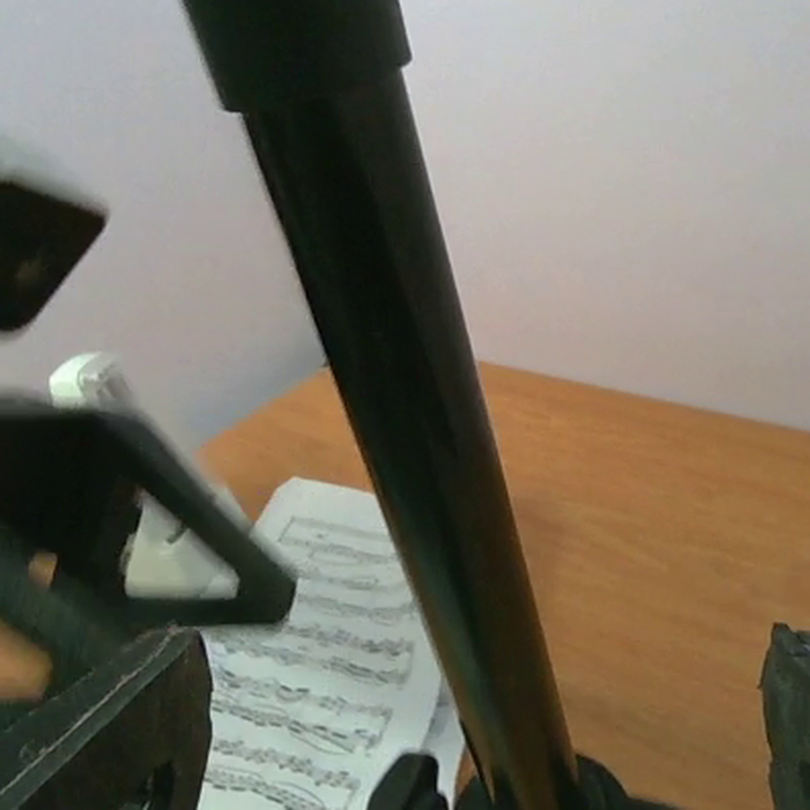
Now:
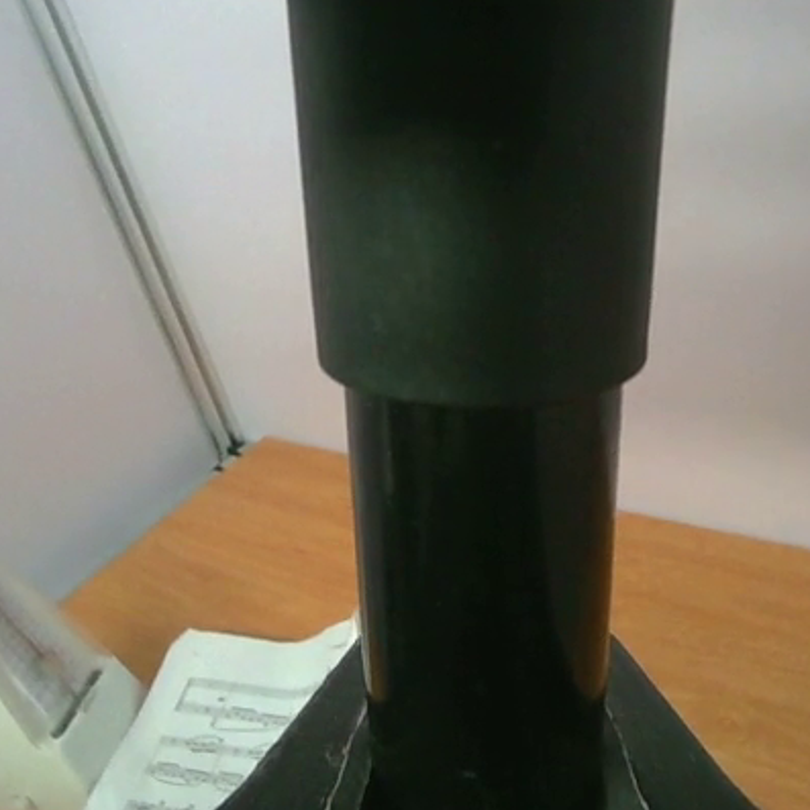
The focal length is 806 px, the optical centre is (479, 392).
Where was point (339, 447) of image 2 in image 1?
hidden
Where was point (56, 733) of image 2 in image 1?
[170, 539]
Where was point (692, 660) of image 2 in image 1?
[788, 540]
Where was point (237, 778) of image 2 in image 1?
[332, 602]
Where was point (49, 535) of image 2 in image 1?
[173, 403]
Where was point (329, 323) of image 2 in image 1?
on the gripper
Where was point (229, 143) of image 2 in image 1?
hidden
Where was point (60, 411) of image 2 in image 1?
[192, 287]
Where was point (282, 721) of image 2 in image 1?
[376, 559]
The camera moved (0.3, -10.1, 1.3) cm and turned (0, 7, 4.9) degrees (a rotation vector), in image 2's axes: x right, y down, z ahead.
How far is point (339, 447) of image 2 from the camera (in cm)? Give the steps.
Same point in image 1: hidden, so can't triangulate
Depth by eye ≈ 88.7 cm
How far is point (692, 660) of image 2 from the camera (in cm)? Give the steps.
Same point in image 1: (788, 540)
Lens distortion: small
Without the rotation = (788, 540) rotated by (0, -7, -4.9) degrees = (691, 512)
Shift in y = 512 - 660 = -148 px
Pixels from centre = 512 - 392 = 120 px
Depth = (focal length · move down - pixels from centre · move ahead) / shift = (806 · (-10.1) - 120 · 1.3) / (-148) = (-8140.6 - 156) / (-148) = -8296.6 / (-148) = 56.1 cm
